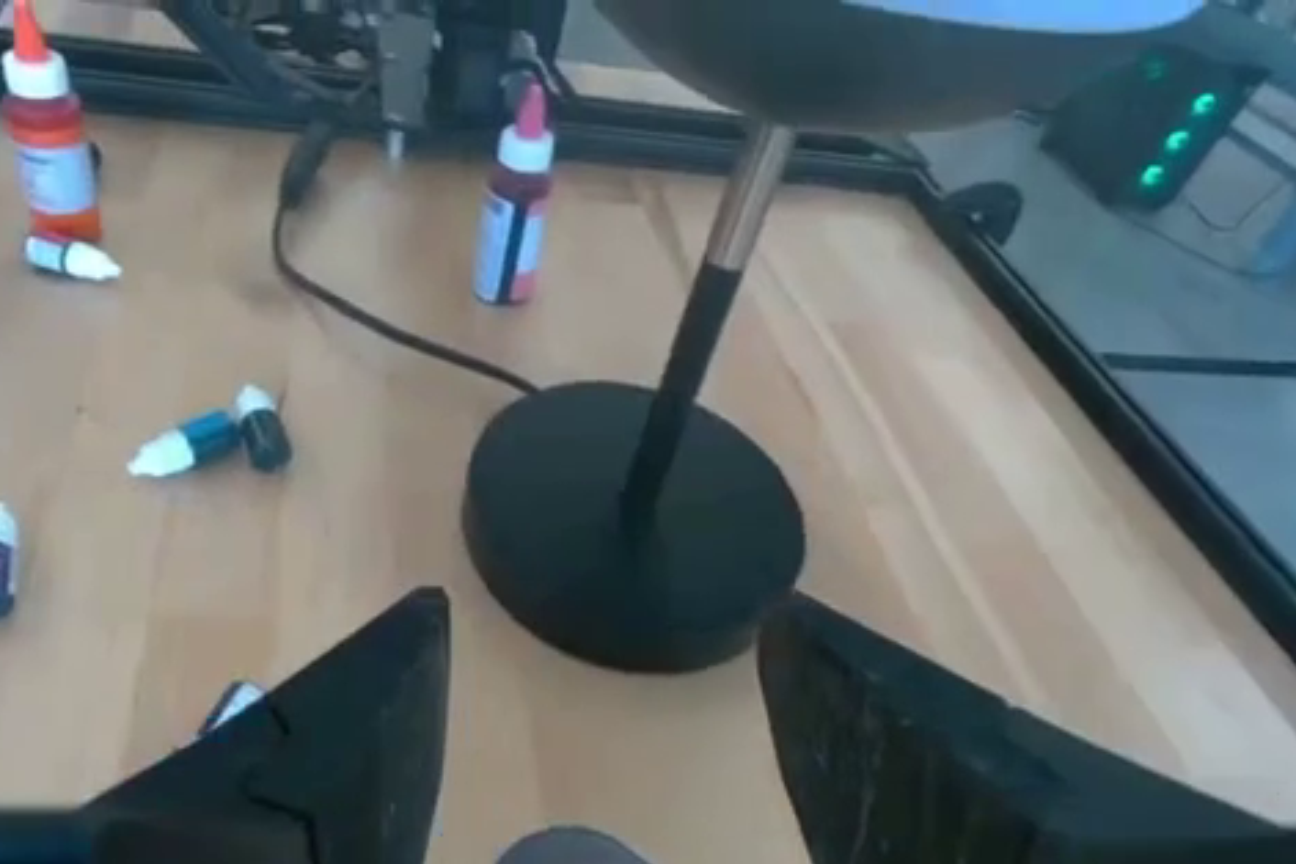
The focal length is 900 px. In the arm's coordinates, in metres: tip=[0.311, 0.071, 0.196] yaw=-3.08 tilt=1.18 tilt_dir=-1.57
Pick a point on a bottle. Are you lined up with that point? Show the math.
Bottle: pixel (510, 238)
Spot straight below the gripper: below the picture
Error right in the picture ≈ 0.000 m
Error up in the picture ≈ 0.382 m
Picture right, in the arm's axes = (cos(yaw), sin(yaw)) = (cos(-3.08), sin(-3.08)) = (-0.998, -0.062)
Picture up, in the arm's axes = (-sin(yaw), cos(yaw)) = (0.062, -0.998)
Move = error right * picture right + error up * picture up = 0.000 * (-0.998, -0.062) + 0.382 * (0.062, -0.998) = (0.024, -0.381) m
Target = tip + move = (0.311, 0.071) + (0.024, -0.381) = (0.335, -0.310) m
Distance to move = sqrt(0.024^2 + (-0.381)^2) = 0.382 m
Lined up (within 0.02 m)? 0.382 >= 0.02, so no
